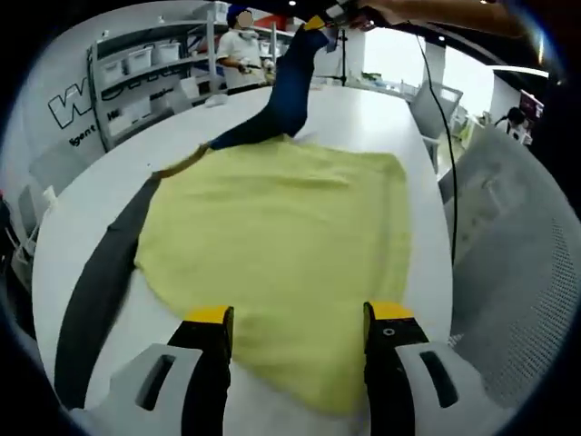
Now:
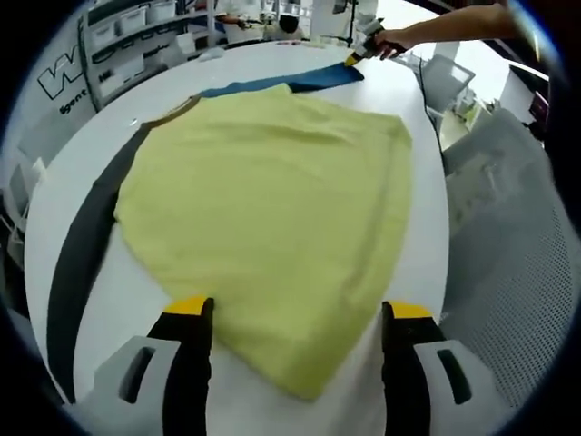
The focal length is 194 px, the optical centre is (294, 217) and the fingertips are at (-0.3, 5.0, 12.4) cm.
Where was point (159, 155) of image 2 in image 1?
[174, 206]
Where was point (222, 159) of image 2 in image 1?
[236, 210]
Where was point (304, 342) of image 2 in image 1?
[327, 368]
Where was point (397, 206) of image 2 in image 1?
[398, 240]
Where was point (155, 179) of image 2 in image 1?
[173, 229]
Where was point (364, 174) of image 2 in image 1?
[365, 214]
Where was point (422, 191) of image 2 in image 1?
[421, 221]
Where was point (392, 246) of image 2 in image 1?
[398, 277]
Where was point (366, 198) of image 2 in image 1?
[369, 236]
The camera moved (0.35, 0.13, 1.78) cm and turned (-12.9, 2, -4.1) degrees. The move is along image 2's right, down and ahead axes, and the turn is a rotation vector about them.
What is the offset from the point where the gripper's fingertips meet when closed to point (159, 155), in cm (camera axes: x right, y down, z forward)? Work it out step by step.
Match in image 1: (174, 206)
Lens distortion: too large to triangulate
Estimated depth ~ 18.9 cm
Right of the camera ~ -16.9 cm
Down from the camera ~ -7.7 cm
From the fingertips = (right, down, depth) - fingertips = (-16.9, -7.7, 18.9) - (-0.3, 5.0, 12.4) = (-16.6, -12.7, 6.5) cm
Between the fingers? no
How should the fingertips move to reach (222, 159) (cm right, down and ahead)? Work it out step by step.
Match in image 1: (236, 210)
Lens distortion: small
Corrected for the turn = (236, 210) rotated by (12.9, -2, 4.1) degrees = (229, 160)
Disparity in x = 229 - 222 = 7 px, too small to triangulate
Estimated depth ~ 18.6 cm
Right of the camera ~ -7.5 cm
Down from the camera ~ -6.1 cm
From the fingertips = (right, down, depth) - fingertips = (-7.5, -6.1, 18.6) - (-0.3, 5.0, 12.4) = (-7.2, -11.1, 6.2) cm
Between the fingers? no
